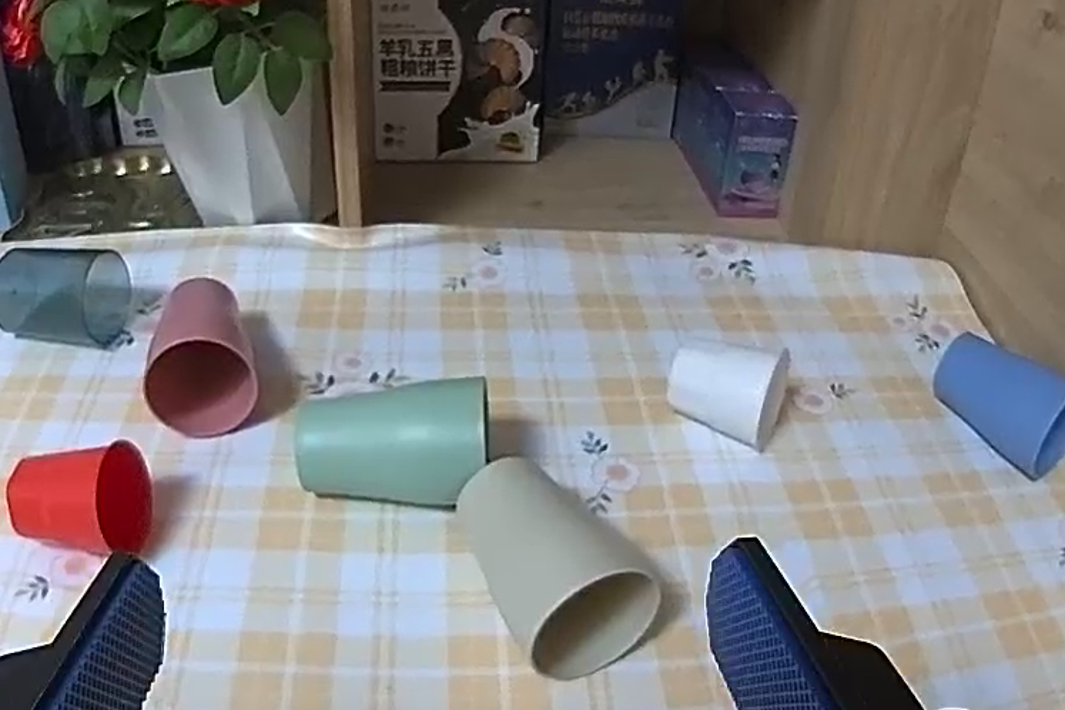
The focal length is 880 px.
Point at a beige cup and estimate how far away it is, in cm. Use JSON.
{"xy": [572, 585], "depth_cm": 37.6}
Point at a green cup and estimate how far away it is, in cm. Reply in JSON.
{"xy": [414, 444], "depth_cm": 46.8}
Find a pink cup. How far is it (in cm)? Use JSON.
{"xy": [200, 385], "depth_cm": 57.4}
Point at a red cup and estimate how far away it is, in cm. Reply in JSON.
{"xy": [89, 495], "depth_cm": 42.8}
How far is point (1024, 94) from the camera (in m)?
0.57
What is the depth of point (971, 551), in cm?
46.3
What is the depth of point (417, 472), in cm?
47.1
